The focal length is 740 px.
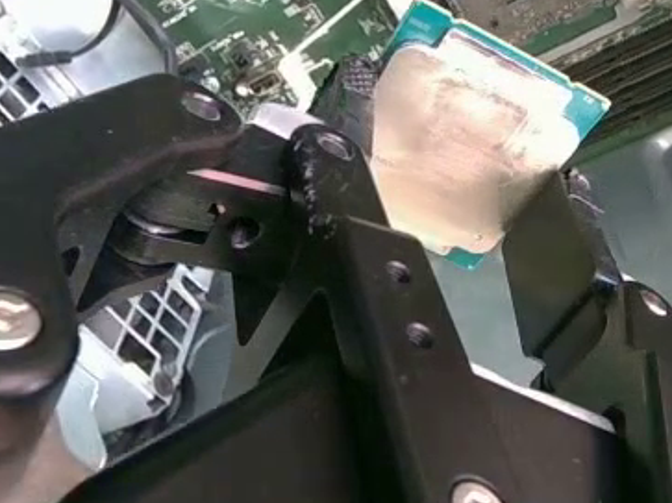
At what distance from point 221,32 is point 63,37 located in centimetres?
7.4

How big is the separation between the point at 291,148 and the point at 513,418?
5.3 centimetres

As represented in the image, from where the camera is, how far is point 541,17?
0.275m

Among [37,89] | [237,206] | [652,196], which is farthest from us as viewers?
[37,89]

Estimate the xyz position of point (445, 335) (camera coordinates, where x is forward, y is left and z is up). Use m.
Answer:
(0.082, -0.012, -0.009)

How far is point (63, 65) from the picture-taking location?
1.072ft

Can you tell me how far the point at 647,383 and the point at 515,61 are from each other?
67mm

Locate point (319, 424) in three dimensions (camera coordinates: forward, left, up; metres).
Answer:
(0.073, 0.001, -0.017)

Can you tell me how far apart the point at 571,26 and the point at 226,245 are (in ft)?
0.717

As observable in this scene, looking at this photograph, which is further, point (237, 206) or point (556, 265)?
point (556, 265)

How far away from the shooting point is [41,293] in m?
0.068

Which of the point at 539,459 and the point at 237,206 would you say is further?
the point at 237,206

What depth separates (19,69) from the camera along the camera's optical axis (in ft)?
1.061

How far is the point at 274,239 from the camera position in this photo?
112 millimetres

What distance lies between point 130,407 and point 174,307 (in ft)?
0.169

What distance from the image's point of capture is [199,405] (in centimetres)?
35.7

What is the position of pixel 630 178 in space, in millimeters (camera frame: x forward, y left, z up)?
(297, -123, 31)

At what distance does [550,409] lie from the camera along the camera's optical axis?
8.9 centimetres

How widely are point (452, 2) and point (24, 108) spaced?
0.186 metres

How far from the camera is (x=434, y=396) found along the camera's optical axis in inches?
2.86

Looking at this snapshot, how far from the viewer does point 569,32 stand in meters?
0.279

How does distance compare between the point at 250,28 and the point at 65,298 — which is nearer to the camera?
the point at 65,298

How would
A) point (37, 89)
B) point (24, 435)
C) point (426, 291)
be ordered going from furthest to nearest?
point (37, 89) → point (426, 291) → point (24, 435)
